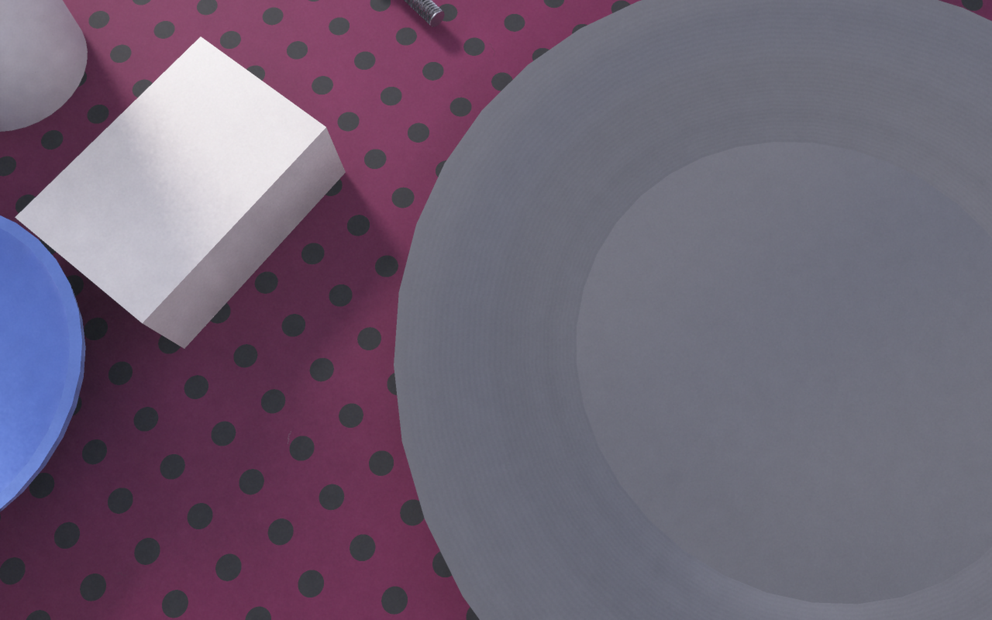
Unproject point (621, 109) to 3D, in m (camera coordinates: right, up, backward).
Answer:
(0.036, 0.058, -0.221)

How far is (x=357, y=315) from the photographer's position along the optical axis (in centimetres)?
21.6

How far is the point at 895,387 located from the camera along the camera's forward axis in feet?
0.669

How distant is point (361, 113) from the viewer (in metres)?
0.234

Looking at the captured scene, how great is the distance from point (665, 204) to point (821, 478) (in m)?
0.085

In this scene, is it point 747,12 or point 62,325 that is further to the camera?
point 747,12

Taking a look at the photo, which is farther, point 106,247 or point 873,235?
point 873,235

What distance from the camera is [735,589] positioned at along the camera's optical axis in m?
0.189

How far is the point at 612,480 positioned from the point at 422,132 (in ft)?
0.380

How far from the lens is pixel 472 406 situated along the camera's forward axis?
0.638ft

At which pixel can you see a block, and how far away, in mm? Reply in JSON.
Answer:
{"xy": [187, 191], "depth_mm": 199}

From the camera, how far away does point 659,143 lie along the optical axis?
0.729ft

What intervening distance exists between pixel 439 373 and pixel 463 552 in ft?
0.144

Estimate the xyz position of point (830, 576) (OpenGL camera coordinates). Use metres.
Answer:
(0.083, -0.066, -0.191)

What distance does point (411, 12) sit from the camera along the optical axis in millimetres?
245

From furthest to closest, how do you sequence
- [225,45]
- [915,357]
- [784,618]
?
[225,45]
[915,357]
[784,618]

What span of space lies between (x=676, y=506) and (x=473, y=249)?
0.085 m

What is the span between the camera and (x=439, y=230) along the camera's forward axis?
0.672 ft
